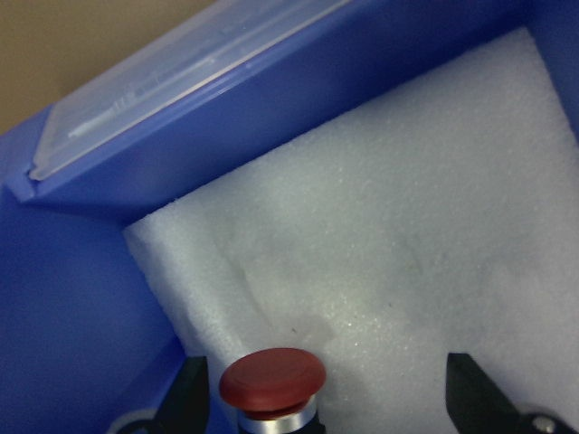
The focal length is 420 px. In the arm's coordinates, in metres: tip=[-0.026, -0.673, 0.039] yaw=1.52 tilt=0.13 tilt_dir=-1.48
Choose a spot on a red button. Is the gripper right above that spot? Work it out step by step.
Red button: pixel (272, 380)
Going straight down, the gripper lands at: (324, 368)
Gap right in the picture ≈ -0.015 m
Gap up in the picture ≈ 0.006 m (measured in the arm's xy plane; from this camera angle, the point appears below the landing spot)
Picture right, in the arm's axes = (cos(yaw), sin(yaw)) = (cos(1.52), sin(1.52)) = (0.051, 0.999)
Picture up, in the arm's axes = (-sin(yaw), cos(yaw)) = (-0.999, 0.051)
Move = gap right × picture right + gap up × picture up = -0.015 × (0.051, 0.999) + 0.006 × (-0.999, 0.051) = (-0.007, -0.015) m
Goal = tip + move = (-0.026, -0.673) + (-0.007, -0.015) = (-0.033, -0.688) m
Length of the move = √((-0.007)² + (-0.015)²) = 0.017 m
Lined up (within 0.02 m)? 0.017 < 0.02, so yes
